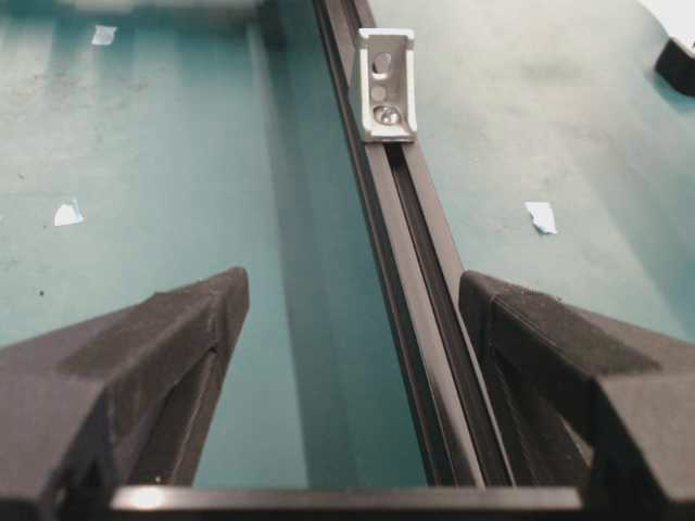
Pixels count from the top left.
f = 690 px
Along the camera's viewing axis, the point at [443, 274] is 7.7 inches out.
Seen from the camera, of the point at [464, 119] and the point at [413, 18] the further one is the point at [413, 18].
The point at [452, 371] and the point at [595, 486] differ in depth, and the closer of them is the point at [595, 486].
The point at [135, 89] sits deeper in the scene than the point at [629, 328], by 7.5 inches.
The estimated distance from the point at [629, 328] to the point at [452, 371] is 2.7 inches.
